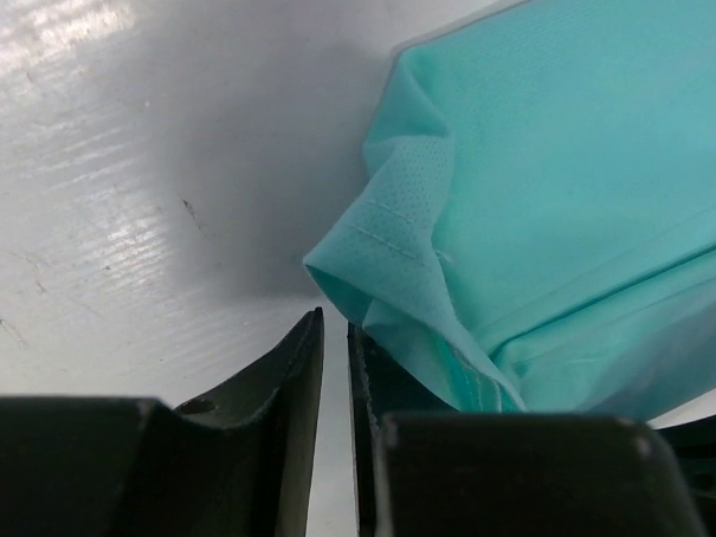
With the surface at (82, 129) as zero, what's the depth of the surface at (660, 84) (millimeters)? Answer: 39
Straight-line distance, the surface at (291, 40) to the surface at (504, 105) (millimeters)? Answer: 68
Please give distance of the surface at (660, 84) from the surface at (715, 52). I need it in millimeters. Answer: 20
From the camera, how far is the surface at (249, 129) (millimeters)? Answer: 125
